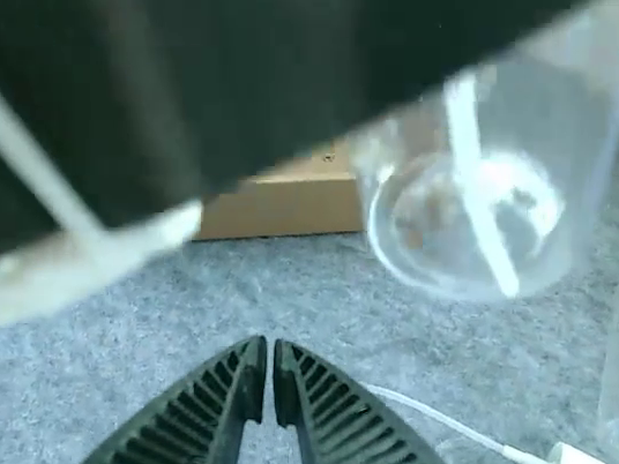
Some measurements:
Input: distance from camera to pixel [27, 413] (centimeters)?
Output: I'd estimate 21.5 cm.
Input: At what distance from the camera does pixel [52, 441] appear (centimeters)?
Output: I'd say 20.6 cm.
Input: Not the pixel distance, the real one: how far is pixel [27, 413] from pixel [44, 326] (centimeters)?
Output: Around 4.5 cm, point to point.
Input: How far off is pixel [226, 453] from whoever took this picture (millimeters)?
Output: Maybe 96 mm.
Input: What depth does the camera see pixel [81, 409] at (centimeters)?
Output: 21.7 cm from the camera.
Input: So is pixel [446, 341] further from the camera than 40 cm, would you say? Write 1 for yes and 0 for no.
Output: 0
